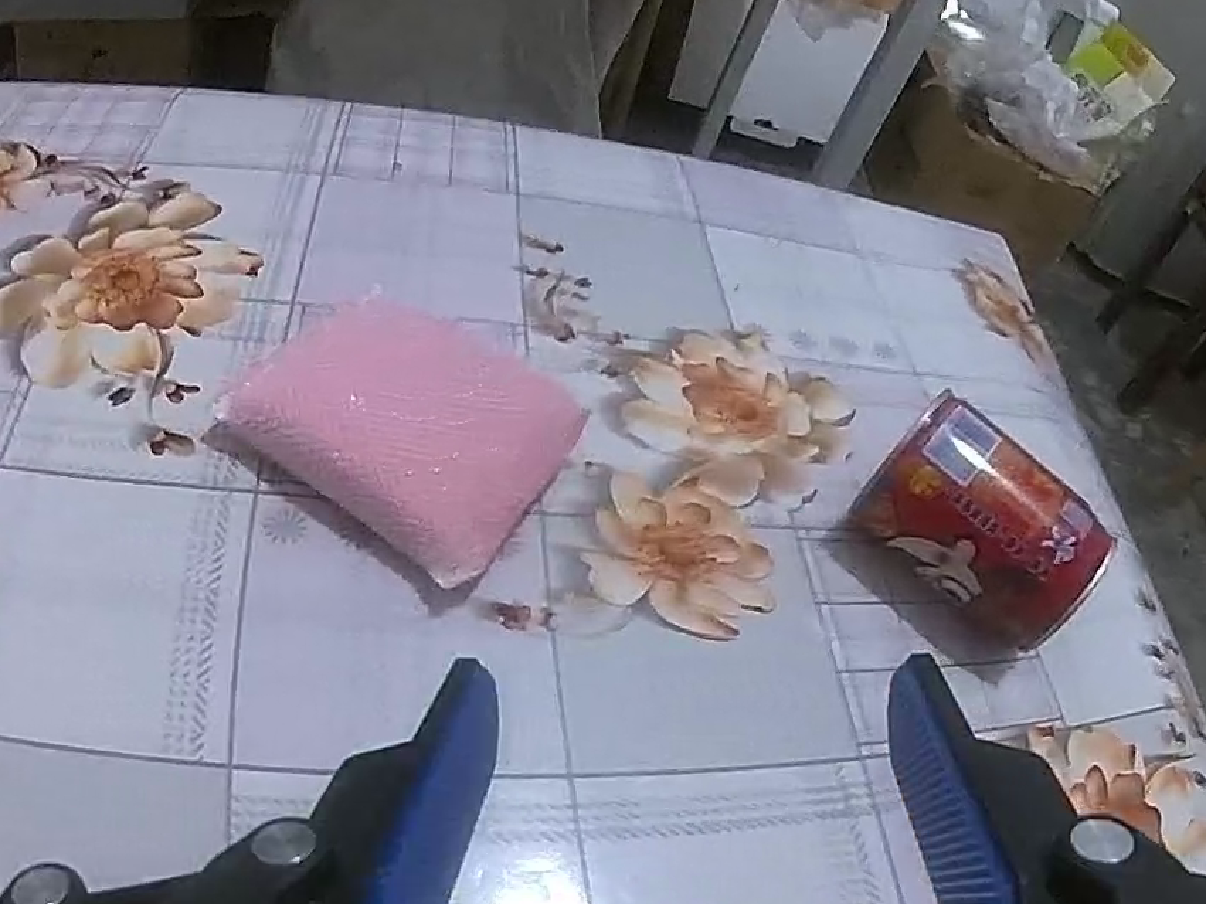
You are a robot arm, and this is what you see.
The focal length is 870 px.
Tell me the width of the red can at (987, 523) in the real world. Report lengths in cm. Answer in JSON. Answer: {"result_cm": 6.1}
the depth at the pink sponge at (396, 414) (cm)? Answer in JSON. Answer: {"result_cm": 26.9}
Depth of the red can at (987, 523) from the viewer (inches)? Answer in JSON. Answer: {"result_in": 11.8}
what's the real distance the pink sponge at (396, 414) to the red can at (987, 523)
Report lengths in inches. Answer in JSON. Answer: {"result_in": 8.1}
